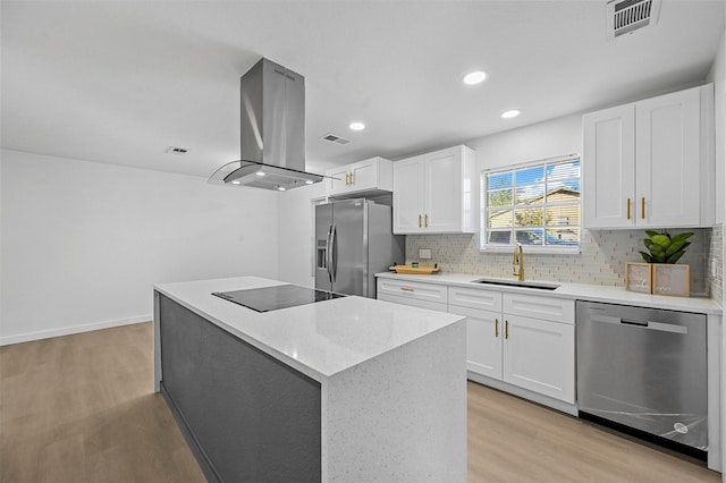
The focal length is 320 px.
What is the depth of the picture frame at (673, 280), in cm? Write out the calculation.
Endpoints: (652, 280), (690, 280)
True size ≈ 25.6 cm
Apparent size = 690 - 652 = 38 px
Depth = focal length × true size / apparent size = 320 × 25.6 / 38 = 215.6 cm
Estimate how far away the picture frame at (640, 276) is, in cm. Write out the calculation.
Endpoints: (638, 262), (638, 292)
True size ≈ 22.1 cm
Apparent size = 292 - 262 = 30 px
Depth = focal length × true size / apparent size = 320 × 22.1 / 30 = 235.7 cm
